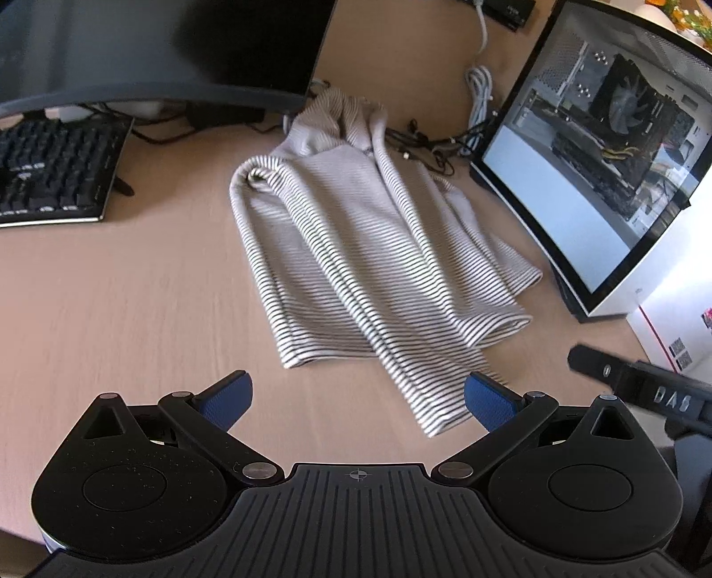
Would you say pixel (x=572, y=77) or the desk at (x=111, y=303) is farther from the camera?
pixel (x=572, y=77)
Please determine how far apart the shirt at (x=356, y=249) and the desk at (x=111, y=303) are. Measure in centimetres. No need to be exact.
20
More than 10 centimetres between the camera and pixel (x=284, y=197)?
yes
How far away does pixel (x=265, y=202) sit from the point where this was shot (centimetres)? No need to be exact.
29
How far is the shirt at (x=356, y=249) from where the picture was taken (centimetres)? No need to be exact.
27
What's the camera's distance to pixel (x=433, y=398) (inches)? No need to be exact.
8
